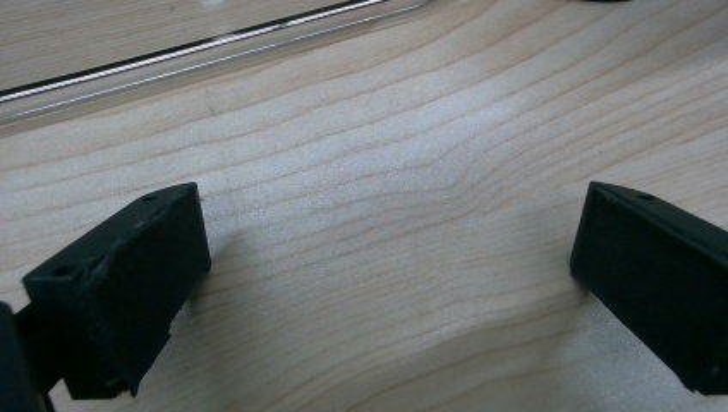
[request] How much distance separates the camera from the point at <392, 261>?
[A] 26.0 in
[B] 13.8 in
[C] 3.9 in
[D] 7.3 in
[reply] C
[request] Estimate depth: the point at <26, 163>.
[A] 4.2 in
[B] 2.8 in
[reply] A
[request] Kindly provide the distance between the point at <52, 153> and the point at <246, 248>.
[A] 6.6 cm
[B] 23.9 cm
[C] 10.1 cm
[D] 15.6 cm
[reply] A
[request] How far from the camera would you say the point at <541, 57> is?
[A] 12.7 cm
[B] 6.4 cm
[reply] A
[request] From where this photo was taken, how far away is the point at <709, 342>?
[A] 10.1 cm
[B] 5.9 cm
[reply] B
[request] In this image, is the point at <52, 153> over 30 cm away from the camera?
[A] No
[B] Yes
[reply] A
